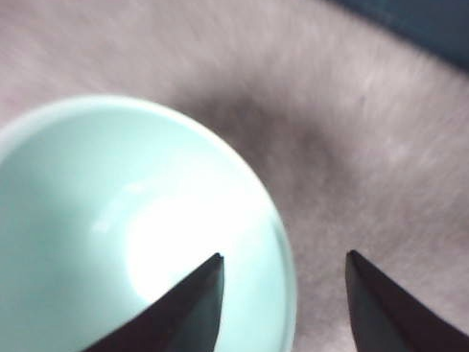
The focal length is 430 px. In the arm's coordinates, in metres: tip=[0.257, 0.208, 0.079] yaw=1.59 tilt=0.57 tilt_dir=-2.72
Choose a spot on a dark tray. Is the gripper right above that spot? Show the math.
Dark tray: at (448, 1)
Going straight down, the gripper lands at: (286, 266)
Error right in the image ≈ 0.052 m
Error up in the image ≈ 0.099 m
Image right, in the arm's axes = (cos(yaw), sin(yaw)) = (cos(1.59), sin(1.59)) = (-0.019, 1.000)
Image up, in the arm's axes = (-sin(yaw), cos(yaw)) = (-1.000, -0.019)
Move = error right × image right + error up × image up = 0.052 × (-0.019, 1.000) + 0.099 × (-1.000, -0.019) = (-0.100, 0.050) m
New position = tip + move = (0.257, 0.208) + (-0.100, 0.050) = (0.157, 0.258) m
Length of the move = √((-0.100)² + 0.050²) = 0.112 m
Lined up (within 0.02 m)? 0.112 ≥ 0.02, so no
